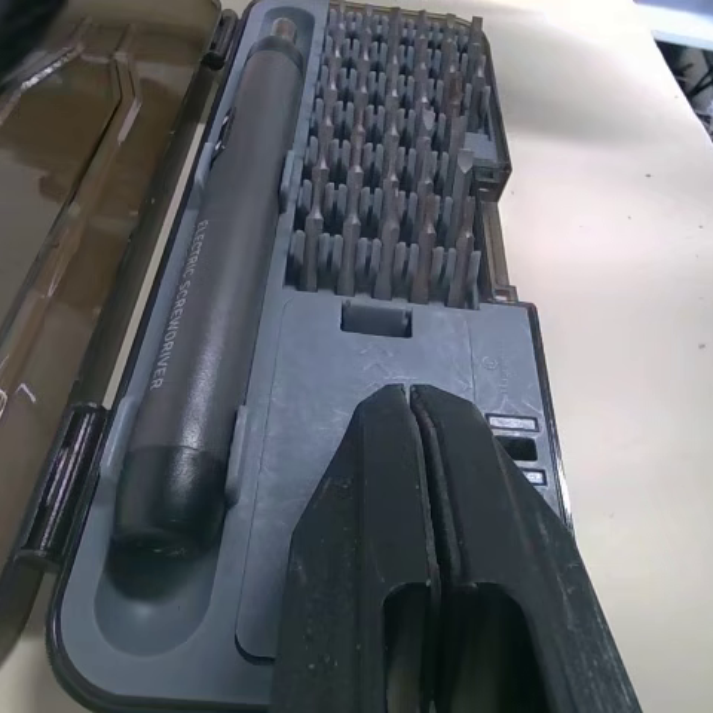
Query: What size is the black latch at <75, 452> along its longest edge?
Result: 28 millimetres
